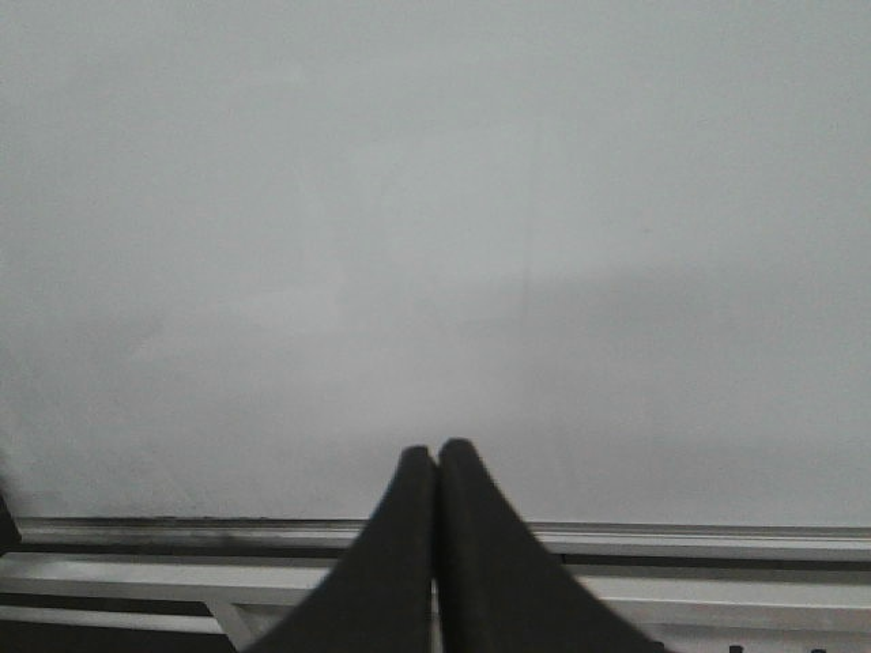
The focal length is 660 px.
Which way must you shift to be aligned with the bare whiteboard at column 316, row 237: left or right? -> I'd say left.
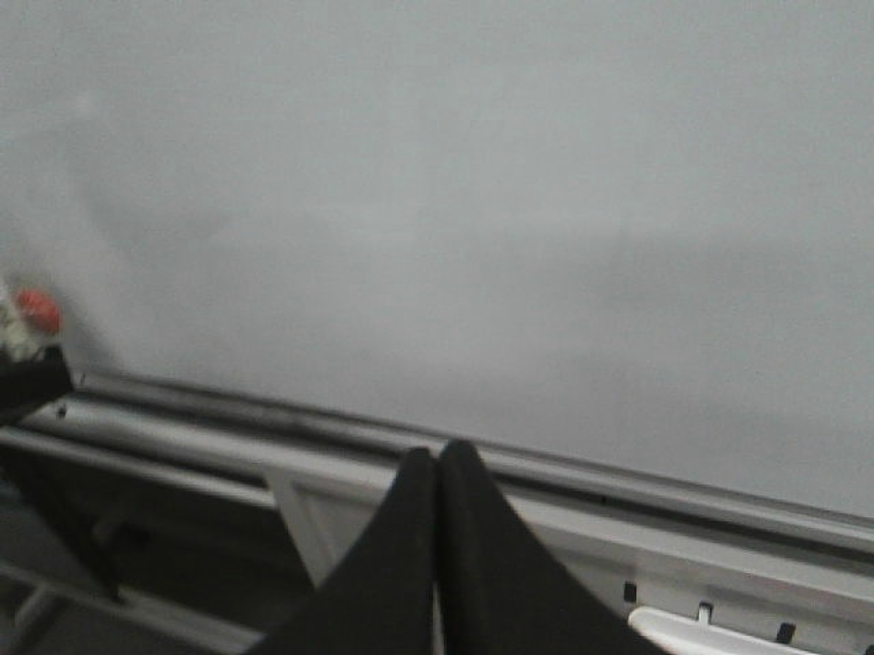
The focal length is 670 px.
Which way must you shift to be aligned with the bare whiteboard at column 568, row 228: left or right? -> I'd say right.
